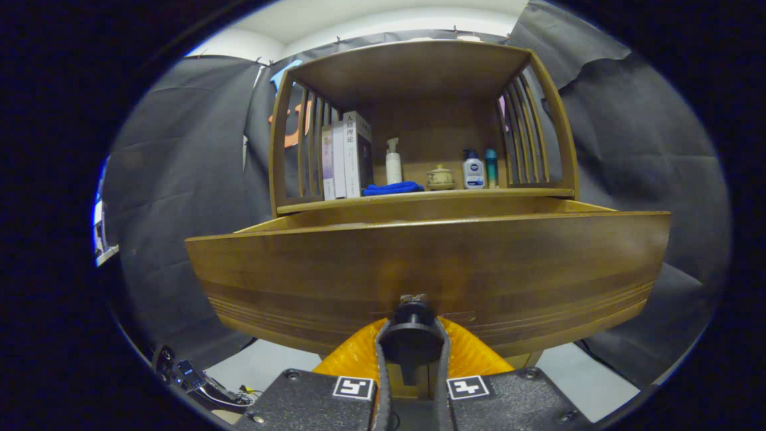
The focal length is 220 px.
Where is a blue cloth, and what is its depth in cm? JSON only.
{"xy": [408, 186], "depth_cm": 50.7}
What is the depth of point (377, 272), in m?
0.146
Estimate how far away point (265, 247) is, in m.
0.146
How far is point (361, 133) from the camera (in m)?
0.520
